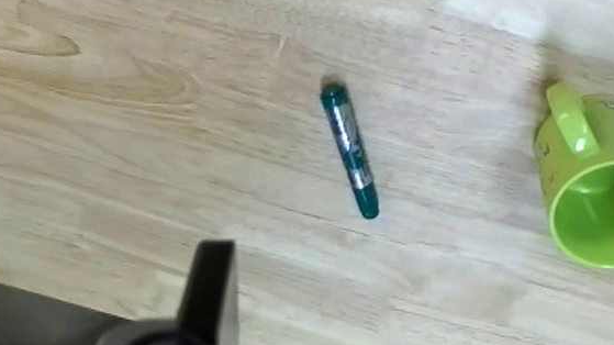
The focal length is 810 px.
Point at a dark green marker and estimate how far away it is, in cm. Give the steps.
Pixel: (349, 151)
Opposite edges: (328, 78), (375, 217)
Span in pixels = √((375 − 328)² + (217 − 78)²) = 147 px
Physical span ≈ 11.8 cm
Depth = focal length × physical span ÷ span in pixels = 810 × 11.8 ÷ 147 = 65.0 cm
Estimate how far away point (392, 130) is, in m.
0.618
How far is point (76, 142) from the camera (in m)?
0.663
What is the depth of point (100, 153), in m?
0.665
